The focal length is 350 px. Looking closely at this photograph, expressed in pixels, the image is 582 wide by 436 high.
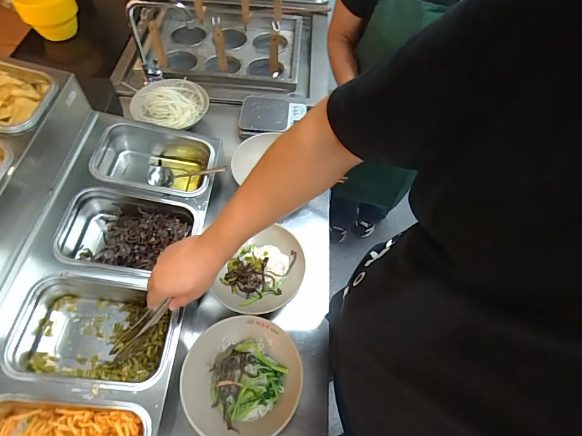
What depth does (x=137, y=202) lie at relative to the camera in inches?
28.72

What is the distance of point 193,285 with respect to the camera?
0.526 metres

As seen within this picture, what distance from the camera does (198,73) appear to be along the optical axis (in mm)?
1240

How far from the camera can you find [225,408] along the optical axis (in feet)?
2.063

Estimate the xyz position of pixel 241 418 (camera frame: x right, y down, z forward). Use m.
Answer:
(-0.088, 0.352, 0.620)

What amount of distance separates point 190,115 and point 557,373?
3.303 ft

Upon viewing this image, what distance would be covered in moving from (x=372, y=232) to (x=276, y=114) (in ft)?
3.269

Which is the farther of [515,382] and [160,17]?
[160,17]

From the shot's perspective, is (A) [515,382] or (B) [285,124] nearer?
(A) [515,382]

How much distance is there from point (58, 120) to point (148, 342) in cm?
53.7

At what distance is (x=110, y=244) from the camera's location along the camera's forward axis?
0.736m

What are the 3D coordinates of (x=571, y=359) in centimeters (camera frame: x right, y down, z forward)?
(16.5, 8.4, 20.8)

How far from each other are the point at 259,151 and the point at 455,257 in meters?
0.718

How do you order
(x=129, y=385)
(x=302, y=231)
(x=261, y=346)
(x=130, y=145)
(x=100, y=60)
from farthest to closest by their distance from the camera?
(x=100, y=60)
(x=302, y=231)
(x=130, y=145)
(x=261, y=346)
(x=129, y=385)

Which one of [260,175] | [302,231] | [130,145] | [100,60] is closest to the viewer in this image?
[260,175]

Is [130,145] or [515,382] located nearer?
[515,382]

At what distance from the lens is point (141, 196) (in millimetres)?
727

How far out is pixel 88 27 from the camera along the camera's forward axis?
1.410 meters

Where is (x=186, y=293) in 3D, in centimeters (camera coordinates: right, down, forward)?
(-15.7, 11.3, 52.9)

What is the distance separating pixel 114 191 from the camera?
0.714 m

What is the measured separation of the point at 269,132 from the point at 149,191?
1.277 ft

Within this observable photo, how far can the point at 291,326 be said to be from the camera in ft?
3.764

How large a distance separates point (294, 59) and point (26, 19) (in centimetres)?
89.7
